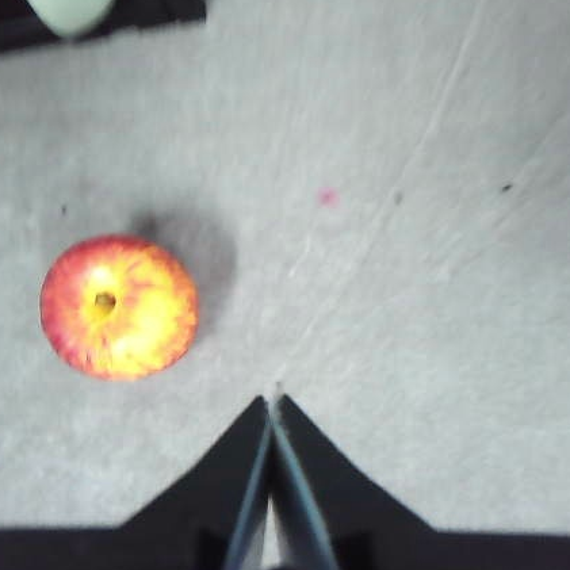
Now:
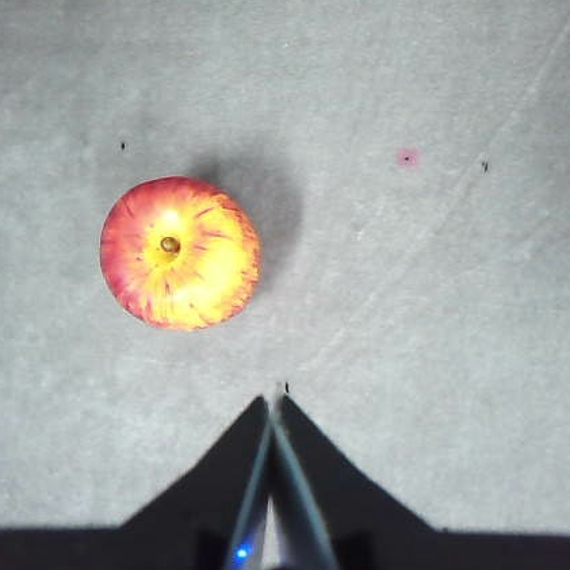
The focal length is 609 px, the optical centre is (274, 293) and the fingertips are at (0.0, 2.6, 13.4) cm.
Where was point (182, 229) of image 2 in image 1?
[114, 284]
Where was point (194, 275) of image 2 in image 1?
[129, 326]
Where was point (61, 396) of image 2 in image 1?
[22, 455]
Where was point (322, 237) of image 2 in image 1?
[257, 278]
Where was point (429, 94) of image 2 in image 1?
[340, 137]
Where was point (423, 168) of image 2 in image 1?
[342, 205]
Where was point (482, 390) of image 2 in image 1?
[420, 409]
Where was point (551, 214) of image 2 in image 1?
[463, 237]
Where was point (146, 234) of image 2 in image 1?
[81, 292]
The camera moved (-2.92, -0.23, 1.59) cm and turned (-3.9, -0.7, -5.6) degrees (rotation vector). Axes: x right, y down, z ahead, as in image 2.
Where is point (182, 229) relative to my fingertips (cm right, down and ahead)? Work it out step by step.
Same point in image 1: (114, 284)
Lens distortion: small
Without the rotation = (114, 284) rotated by (3.9, 0.7, 5.6) degrees = (125, 227)
Parallax in x = 125 - 182 = -57 px
Pixels from centre = 125 - 274 = -149 px
Depth = (focal length * move right - pixels from centre * move ahead) / parallax = (609 * (-2.92) - (-149) * 1.59) / (-57) = (-1778.28 - (-236.91)) / (-57) = -1541.37 / (-57) = 27.0 cm
Right of the camera = (x - centre x) * depth / focal length = (182 - 274) * 27.0 / 609 = -4.1 cm
Down from the camera = (y - centre y) * depth / focal length = (229 - 293) * 27.0 / 609 = -2.8 cm
From the fingertips = (right, down, depth) - fingertips = (-4.1, -2.8, 27.0) - (0.0, 2.6, 13.4) = (-4.1, -5.4, 13.6) cm
Is that point where the fingertips would close? no
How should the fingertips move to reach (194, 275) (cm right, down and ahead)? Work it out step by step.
Same point in image 1: (129, 326)
Lens distortion: small
Without the rotation = (129, 326) rotated by (3.9, 0.7, 5.6) degrees = (136, 271)
Parallax in x = 136 - 194 = -58 px
Pixels from centre = 136 - 274 = -138 px
Depth = (focal length * move right - pixels from centre * move ahead) / parallax = (609 * (-2.92) - (-138) * 1.59) / (-58) = (-1778.28 - (-219.42)) / (-58) = -1558.86 / (-58) = 26.9 cm
Right of the camera = (x - centre x) * depth / focal length = (194 - 274) * 26.9 / 609 = -3.5 cm
Down from the camera = (y - centre y) * depth / focal length = (275 - 293) * 26.9 / 609 = -0.8 cm
From the fingertips = (right, down, depth) - fingertips = (-3.5, -0.8, 26.9) - (0.0, 2.6, 13.4) = (-3.5, -3.4, 13.5) cm
Is that point where the fingertips would close? no
